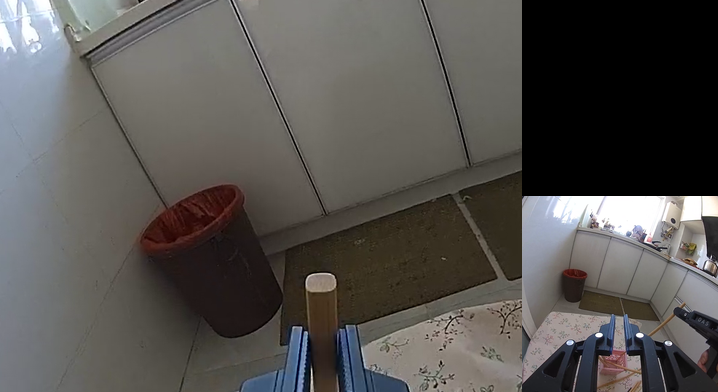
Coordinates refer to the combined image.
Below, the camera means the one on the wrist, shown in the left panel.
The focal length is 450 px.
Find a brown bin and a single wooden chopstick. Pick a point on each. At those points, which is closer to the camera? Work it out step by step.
Brown bin: at (217, 261), depth ~ 92.3 cm
Single wooden chopstick: at (323, 333), depth ~ 11.1 cm
Compare the depths: 11.1 < 92.3
Answer: single wooden chopstick
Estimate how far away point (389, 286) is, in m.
0.99
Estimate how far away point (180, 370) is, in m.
0.98
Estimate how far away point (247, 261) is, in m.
0.98
